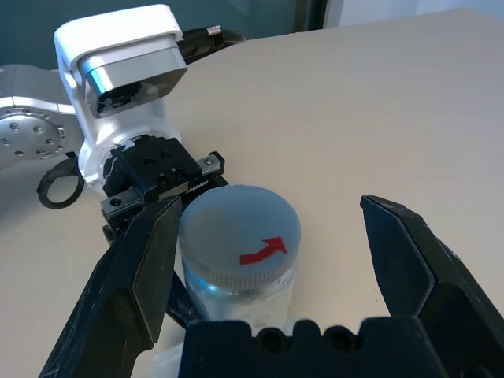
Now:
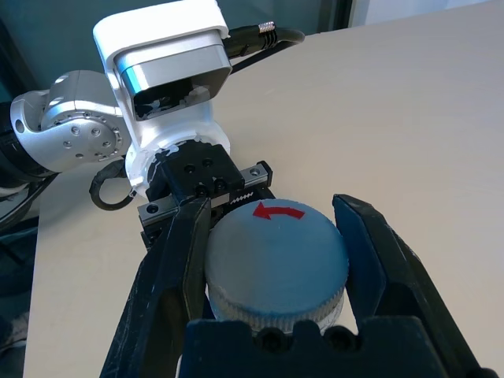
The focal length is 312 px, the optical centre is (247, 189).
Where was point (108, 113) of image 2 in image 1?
[50, 110]
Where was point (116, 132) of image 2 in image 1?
[59, 129]
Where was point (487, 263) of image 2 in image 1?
hidden
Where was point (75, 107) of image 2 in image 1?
[13, 103]
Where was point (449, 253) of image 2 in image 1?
hidden
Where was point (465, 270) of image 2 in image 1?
hidden
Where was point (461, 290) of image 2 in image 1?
hidden
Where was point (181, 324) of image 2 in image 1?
on the gripper
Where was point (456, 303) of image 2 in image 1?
hidden
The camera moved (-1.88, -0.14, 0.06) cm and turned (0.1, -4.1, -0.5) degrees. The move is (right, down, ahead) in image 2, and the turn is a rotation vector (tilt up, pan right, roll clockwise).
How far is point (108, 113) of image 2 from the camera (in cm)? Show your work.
In image 1: (50, 110)
Lens distortion: small
Corrected for the turn = (50, 110) rotated by (-0.1, 4.1, 0.5) degrees = (81, 112)
Parallax in x = 81 - 108 = -27 px
Pixels from centre = 81 - 247 = -166 px
Depth = (focal length · move right - pixels from centre · move ahead) / parallax = (312 · (-1.88) - (-166) · 0.06) / (-27) = (-586.56 - (-9.96)) / (-27) = -576.6 / (-27) = 21.4 cm
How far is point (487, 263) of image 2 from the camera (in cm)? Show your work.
In image 1: hidden, so can't triangulate
Depth by eye ≈ 29.3 cm
